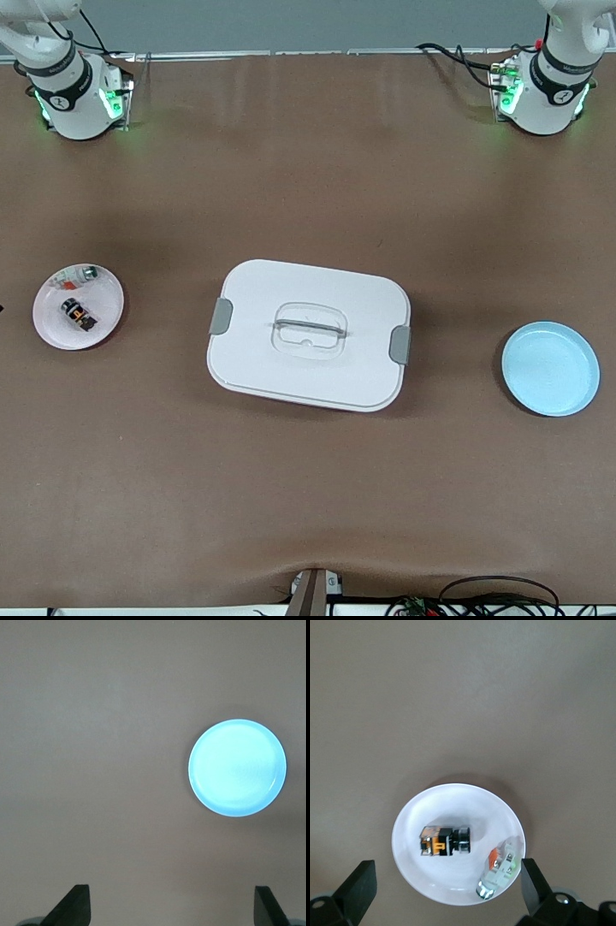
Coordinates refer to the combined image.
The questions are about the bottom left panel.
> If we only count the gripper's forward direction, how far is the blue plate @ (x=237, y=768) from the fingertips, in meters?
0.388 m
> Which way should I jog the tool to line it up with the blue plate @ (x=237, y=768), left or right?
right
